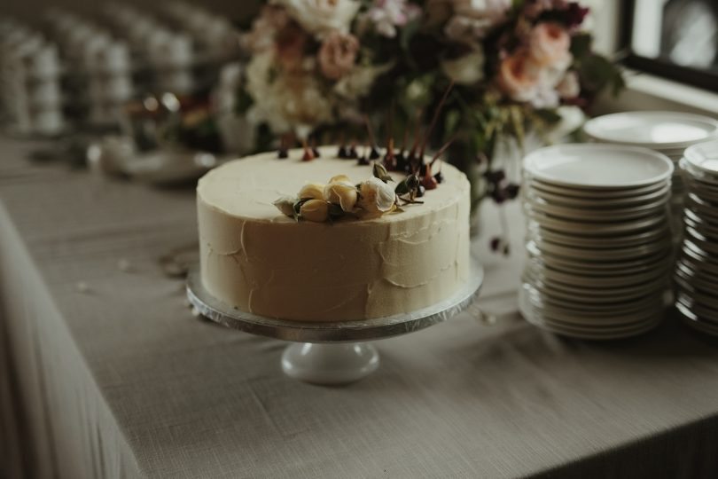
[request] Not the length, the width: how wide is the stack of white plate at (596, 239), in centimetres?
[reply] 15.7 cm
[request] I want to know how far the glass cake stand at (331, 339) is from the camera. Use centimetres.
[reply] 128.9 cm
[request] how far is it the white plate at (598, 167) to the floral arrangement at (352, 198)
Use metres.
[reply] 0.369 m
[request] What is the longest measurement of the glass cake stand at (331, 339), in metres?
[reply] 0.281 m
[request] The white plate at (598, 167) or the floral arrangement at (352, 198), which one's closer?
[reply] The floral arrangement
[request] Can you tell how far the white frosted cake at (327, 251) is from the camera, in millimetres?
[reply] 1275 mm
